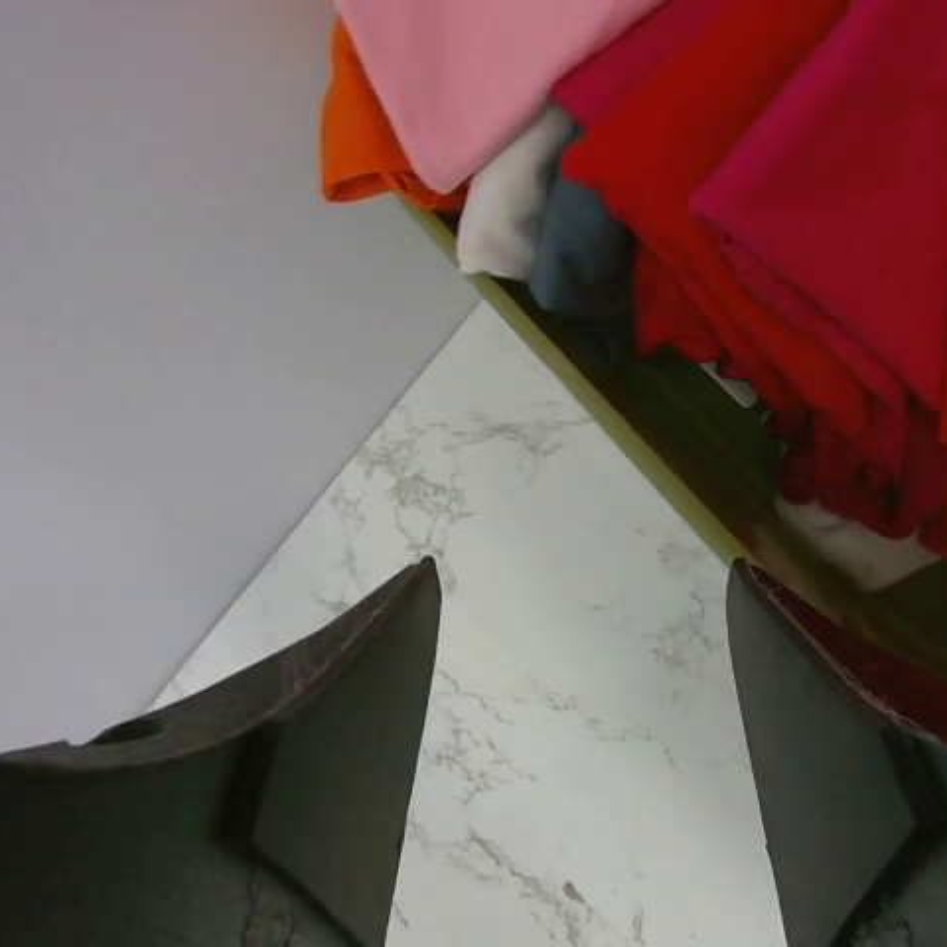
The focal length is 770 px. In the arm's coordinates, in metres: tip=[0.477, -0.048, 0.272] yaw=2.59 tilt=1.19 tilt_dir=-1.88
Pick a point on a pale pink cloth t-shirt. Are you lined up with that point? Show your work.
Pale pink cloth t-shirt: at (464, 70)
Going straight down, the gripper lands at: (861, 638)
Gap right in the image ≈ -0.065 m
Gap up in the image ≈ 0.178 m
Image right, in the arm's axes = (cos(yaw), sin(yaw)) = (cos(2.59), sin(2.59)) = (-0.852, 0.524)
Image up, in the arm's axes = (-sin(yaw), cos(yaw)) = (-0.524, -0.852)
Move = gap right × image right + gap up × image up = -0.065 × (-0.852, 0.524) + 0.178 × (-0.524, -0.852) = (-0.038, -0.186) m
Goal = tip + move = (0.477, -0.048) + (-0.038, -0.186) = (0.439, -0.234) m
Length of the move = √((-0.038)² + (-0.186)²) = 0.190 m
Lined up (within 0.02 m)? 0.190 ≥ 0.02, so no
